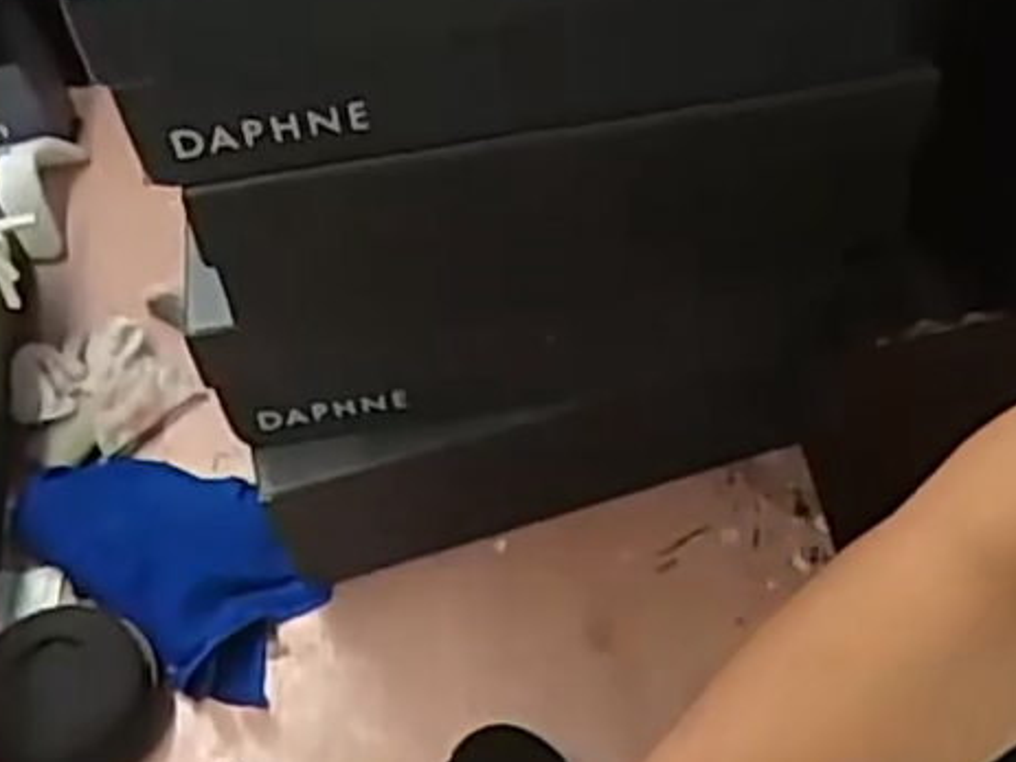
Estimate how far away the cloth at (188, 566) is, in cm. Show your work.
Endpoints: (26, 483), (268, 702)
Real span ≈ 17.8 cm
Apparent span = √((268 − 26)² + (702 − 483)²) = 326 px
Focal length ≈ 1360 px
Distance = focal length × real span ÷ apparent span = 1360 × 17.8 ÷ 326 = 74.3 cm
